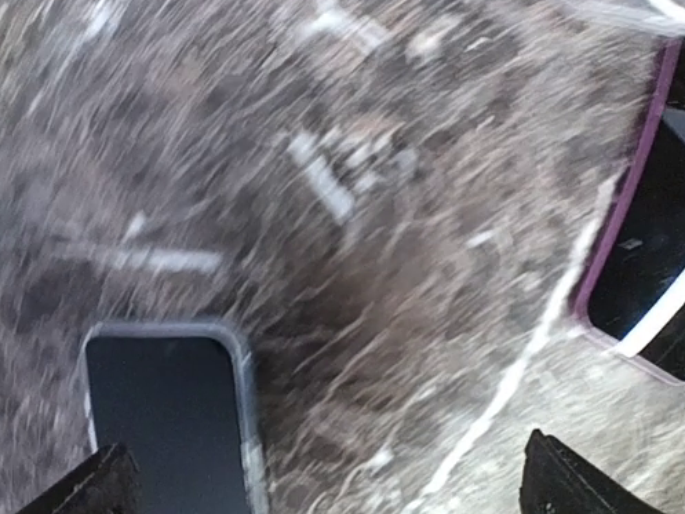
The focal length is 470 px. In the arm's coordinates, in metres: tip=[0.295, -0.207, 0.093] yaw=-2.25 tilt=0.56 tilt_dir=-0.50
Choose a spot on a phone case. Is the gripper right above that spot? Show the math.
Phone case: at (215, 331)
Where the gripper would land: (352, 392)
Offset right in the image ≈ -0.051 m
Offset up in the image ≈ 0.025 m
Image right, in the arm's axes = (cos(yaw), sin(yaw)) = (cos(-2.25), sin(-2.25)) = (-0.628, -0.778)
Image up, in the arm's axes = (-sin(yaw), cos(yaw)) = (0.778, -0.628)
Move = offset right × image right + offset up × image up = -0.051 × (-0.628, -0.778) + 0.025 × (0.778, -0.628) = (0.051, 0.024) m
Target = tip + move = (0.295, -0.207) + (0.051, 0.024) = (0.346, -0.183) m
Distance to move = √(0.051² + 0.024²) = 0.056 m
Lined up (within 0.02 m)? 0.056 ≥ 0.02, so no
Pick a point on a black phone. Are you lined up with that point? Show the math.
Black phone: at (170, 383)
Where the gripper would land: (352, 392)
Offset right in the image ≈ -0.070 m
Offset up in the image ≈ 0.002 m
Image right, in the arm's axes = (cos(yaw), sin(yaw)) = (cos(-2.25), sin(-2.25)) = (-0.628, -0.778)
Image up, in the arm's axes = (-sin(yaw), cos(yaw)) = (0.778, -0.628)
Move = offset right × image right + offset up × image up = -0.070 × (-0.628, -0.778) + 0.002 × (0.778, -0.628) = (0.046, 0.053) m
Target = tip + move = (0.295, -0.207) + (0.046, 0.053) = (0.341, -0.154) m
Distance to move = √(0.046² + 0.053²) = 0.070 m
Lined up (within 0.02 m)? 0.070 ≥ 0.02, so no
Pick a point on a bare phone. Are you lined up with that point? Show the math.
Bare phone: at (653, 291)
Where the gripper would land: (352, 392)
Offset right in the image ≈ 0.125 m
Offset up in the image ≈ 0.033 m
Image right, in the arm's axes = (cos(yaw), sin(yaw)) = (cos(-2.25), sin(-2.25)) = (-0.628, -0.778)
Image up, in the arm's axes = (-sin(yaw), cos(yaw)) = (0.778, -0.628)
Move = offset right × image right + offset up × image up = 0.125 × (-0.628, -0.778) + 0.033 × (0.778, -0.628) = (-0.053, -0.118) m
Target = tip + move = (0.295, -0.207) + (-0.053, -0.118) = (0.242, -0.325) m
Distance to move = √((-0.053)² + (-0.118)²) = 0.129 m
Lined up (within 0.02 m)? 0.129 ≥ 0.02, so no
